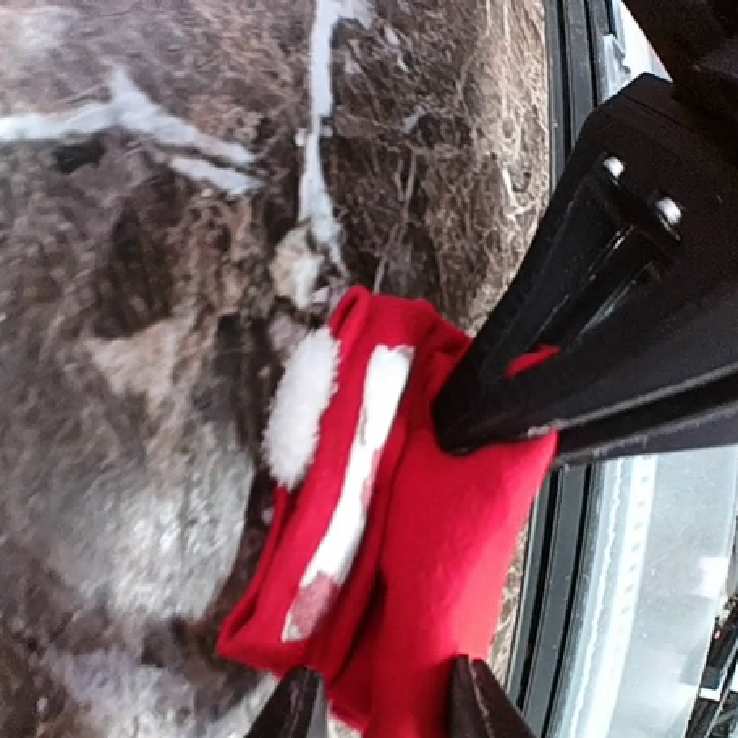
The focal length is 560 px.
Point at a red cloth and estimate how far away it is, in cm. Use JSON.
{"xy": [415, 606], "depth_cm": 9.1}
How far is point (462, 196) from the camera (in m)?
0.136
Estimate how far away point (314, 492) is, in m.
0.096
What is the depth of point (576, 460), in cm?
10.5
